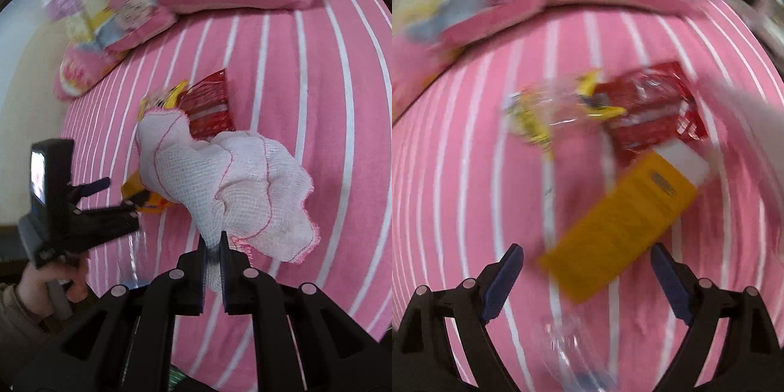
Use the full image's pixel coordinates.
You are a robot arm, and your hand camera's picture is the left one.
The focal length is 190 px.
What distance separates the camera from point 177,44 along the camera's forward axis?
0.315 m

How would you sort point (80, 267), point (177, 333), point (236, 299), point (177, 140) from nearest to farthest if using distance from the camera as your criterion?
point (236, 299) < point (177, 140) < point (80, 267) < point (177, 333)

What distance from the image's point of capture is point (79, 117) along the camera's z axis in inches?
24.99

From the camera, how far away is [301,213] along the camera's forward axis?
137 millimetres

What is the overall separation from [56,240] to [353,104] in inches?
13.37

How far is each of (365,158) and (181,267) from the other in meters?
0.218

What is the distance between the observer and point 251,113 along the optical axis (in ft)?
0.739

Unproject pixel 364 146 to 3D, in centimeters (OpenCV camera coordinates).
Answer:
(19.0, -5.8, 14.0)

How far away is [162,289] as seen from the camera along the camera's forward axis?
0.067 m

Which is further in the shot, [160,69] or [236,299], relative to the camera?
[160,69]

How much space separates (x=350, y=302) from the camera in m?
0.140

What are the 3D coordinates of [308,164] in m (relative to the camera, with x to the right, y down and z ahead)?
(0.130, -0.037, 0.184)

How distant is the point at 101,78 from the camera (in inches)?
20.53

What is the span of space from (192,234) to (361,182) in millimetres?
239

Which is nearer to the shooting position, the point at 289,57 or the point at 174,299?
the point at 174,299

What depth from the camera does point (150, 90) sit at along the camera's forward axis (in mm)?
347

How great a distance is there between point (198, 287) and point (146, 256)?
292 mm
